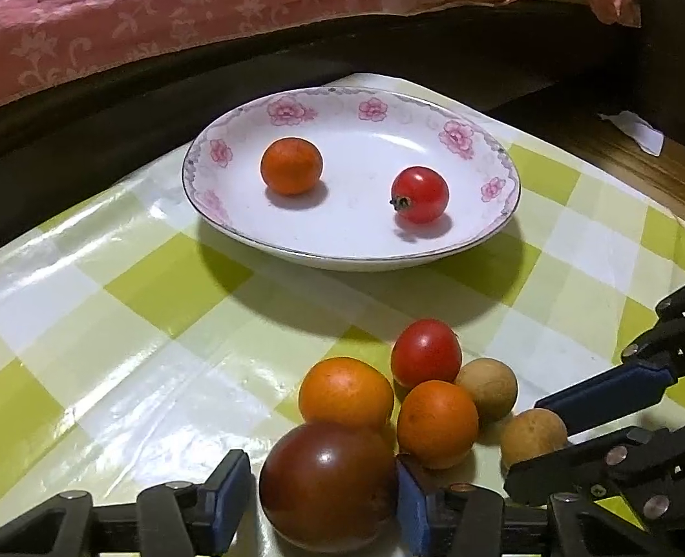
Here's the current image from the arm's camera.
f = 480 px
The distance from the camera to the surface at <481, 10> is 0.521 m.
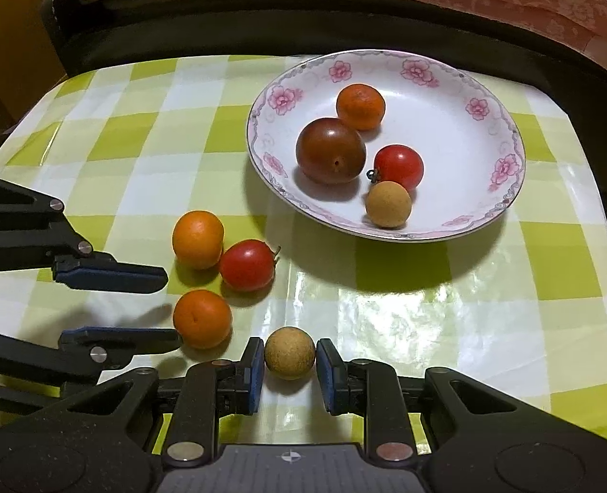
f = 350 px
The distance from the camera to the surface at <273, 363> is 0.142 m.
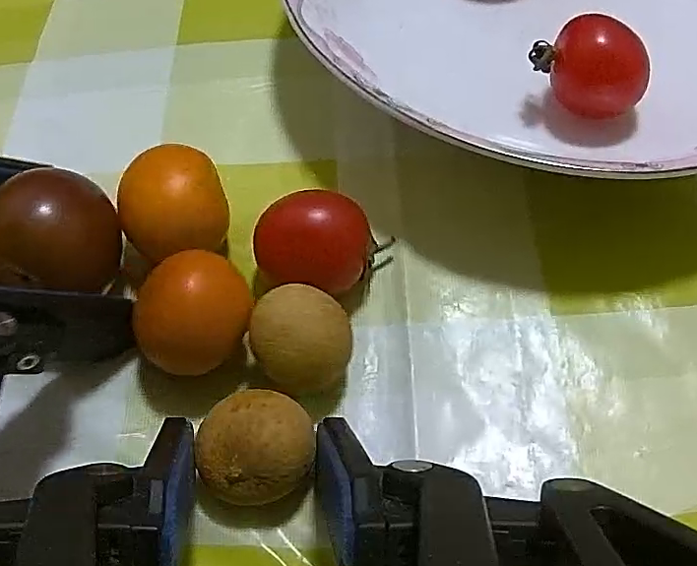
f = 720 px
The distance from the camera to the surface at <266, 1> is 0.254 m.
